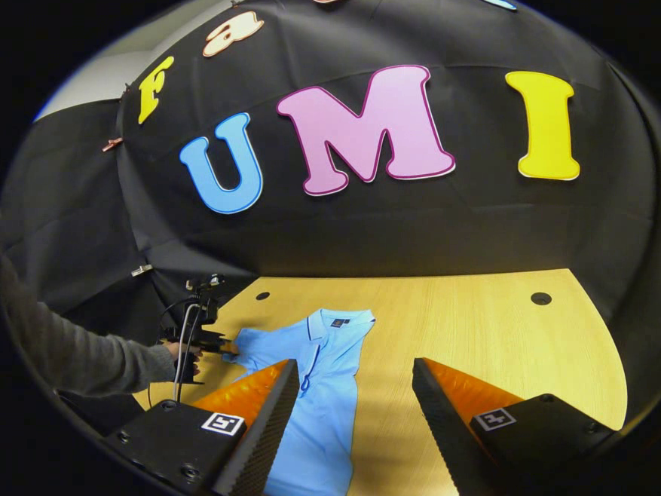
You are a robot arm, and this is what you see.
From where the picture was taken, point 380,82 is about 39.5 centimeters away.
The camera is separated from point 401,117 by 42.6 centimeters.
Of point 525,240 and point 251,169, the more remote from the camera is point 251,169.
